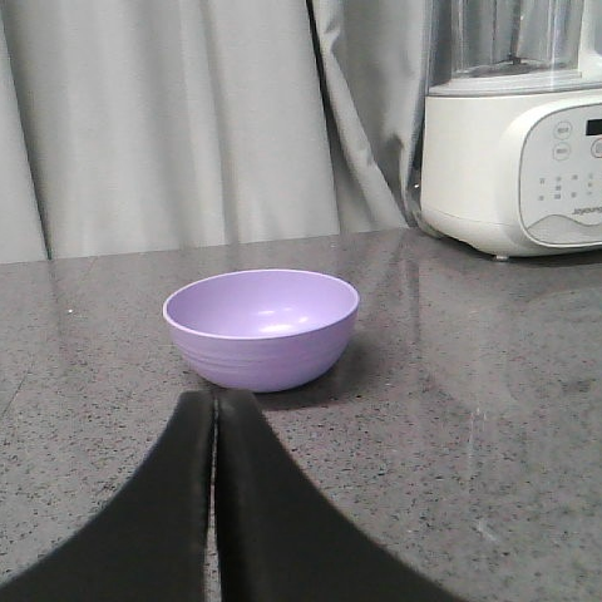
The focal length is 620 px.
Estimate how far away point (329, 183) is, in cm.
78.1
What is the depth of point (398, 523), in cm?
28.4
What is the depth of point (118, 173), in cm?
78.2
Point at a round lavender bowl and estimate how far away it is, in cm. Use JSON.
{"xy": [262, 326], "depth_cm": 48.3}
